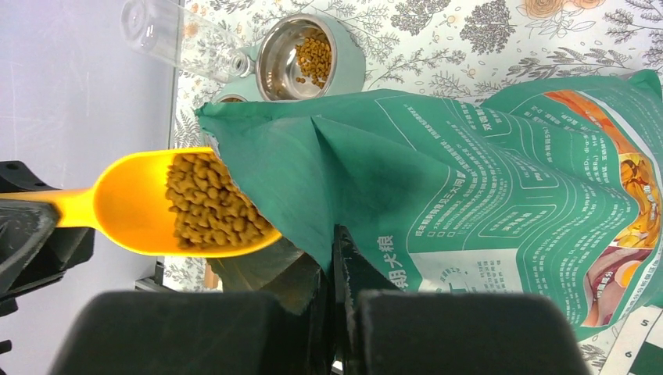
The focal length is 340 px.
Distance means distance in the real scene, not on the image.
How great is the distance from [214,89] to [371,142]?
0.55 meters

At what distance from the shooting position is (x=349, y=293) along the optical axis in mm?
77

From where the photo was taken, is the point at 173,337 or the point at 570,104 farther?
the point at 570,104

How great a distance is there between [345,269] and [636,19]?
0.43 meters

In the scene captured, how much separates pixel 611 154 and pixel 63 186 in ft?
2.50

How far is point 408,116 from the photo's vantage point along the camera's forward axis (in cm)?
16.5

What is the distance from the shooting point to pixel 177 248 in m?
0.19

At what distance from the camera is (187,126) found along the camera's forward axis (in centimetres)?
64.8

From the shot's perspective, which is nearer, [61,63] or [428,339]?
[428,339]

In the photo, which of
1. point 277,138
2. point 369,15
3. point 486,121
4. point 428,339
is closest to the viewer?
point 428,339

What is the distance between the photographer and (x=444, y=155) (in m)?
0.16

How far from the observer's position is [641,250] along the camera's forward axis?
0.20 meters

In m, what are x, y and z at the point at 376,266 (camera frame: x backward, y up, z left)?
(-0.154, -0.034, -0.019)

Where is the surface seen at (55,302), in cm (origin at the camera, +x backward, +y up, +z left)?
(-62.1, -20.7, 52.0)

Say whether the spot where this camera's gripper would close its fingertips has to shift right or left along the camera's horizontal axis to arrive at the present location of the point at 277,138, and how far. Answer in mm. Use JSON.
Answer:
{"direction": "left", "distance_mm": 22}

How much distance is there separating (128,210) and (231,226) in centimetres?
6.8

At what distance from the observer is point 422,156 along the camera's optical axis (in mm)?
149

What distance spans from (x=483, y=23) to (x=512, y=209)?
12.67 inches

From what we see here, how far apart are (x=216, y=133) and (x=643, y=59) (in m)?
0.42

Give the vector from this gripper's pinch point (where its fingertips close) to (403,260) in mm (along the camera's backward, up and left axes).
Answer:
(-11, -15, -33)

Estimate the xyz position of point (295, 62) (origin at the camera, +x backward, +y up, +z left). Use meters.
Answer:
(-0.506, 0.193, 0.058)

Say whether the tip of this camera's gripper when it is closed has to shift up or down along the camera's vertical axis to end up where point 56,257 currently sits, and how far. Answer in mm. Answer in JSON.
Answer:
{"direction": "down", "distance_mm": 30}

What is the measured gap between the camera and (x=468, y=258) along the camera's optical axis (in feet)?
0.56

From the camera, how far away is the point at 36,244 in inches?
7.83

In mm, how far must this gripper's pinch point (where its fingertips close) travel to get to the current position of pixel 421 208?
43

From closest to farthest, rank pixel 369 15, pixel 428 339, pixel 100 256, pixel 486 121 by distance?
pixel 428 339 → pixel 486 121 → pixel 369 15 → pixel 100 256

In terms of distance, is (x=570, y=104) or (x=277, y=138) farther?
(x=570, y=104)
